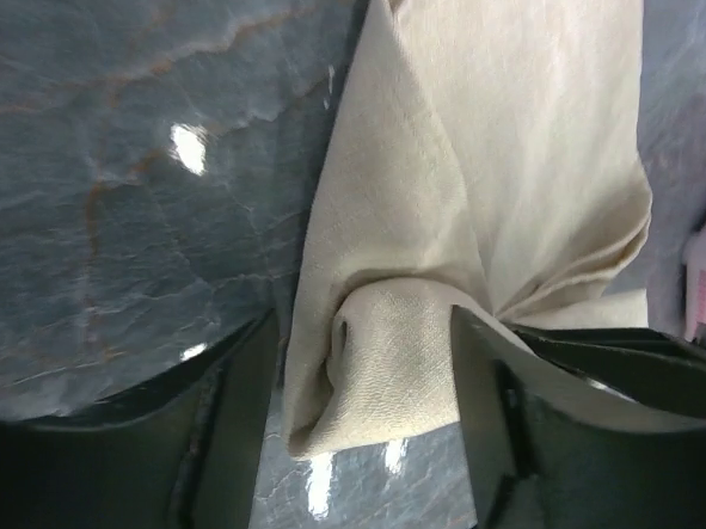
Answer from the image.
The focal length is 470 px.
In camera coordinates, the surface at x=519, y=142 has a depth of 21 centimetres.
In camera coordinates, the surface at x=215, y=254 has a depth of 14 centimetres.
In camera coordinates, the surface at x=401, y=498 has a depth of 25 centimetres.
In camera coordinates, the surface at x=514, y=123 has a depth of 20 centimetres.
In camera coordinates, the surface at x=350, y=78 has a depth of 15 centimetres.
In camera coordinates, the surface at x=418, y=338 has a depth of 17 centimetres.
